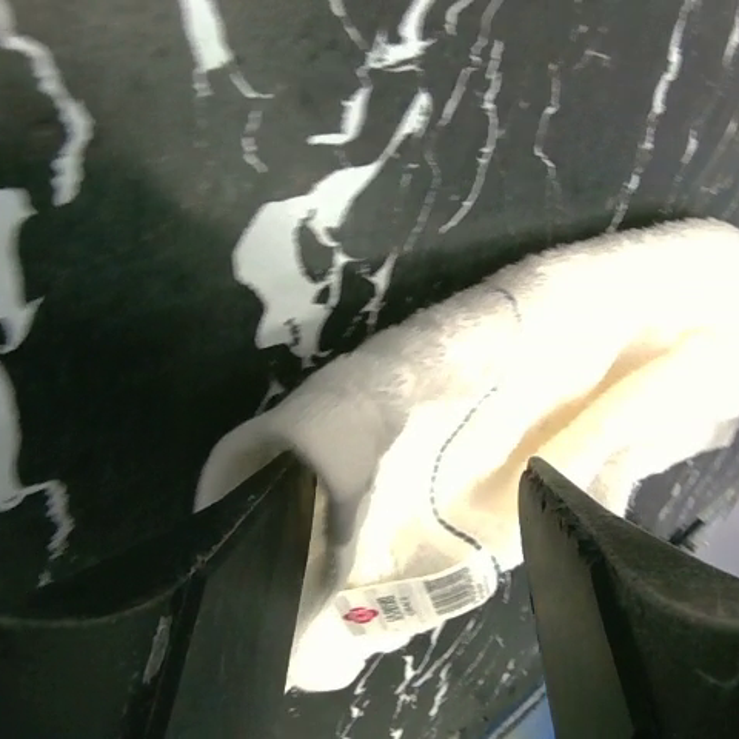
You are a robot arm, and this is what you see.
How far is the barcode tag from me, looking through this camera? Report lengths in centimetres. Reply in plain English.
The barcode tag has a depth from the camera of 18.8 centimeters.
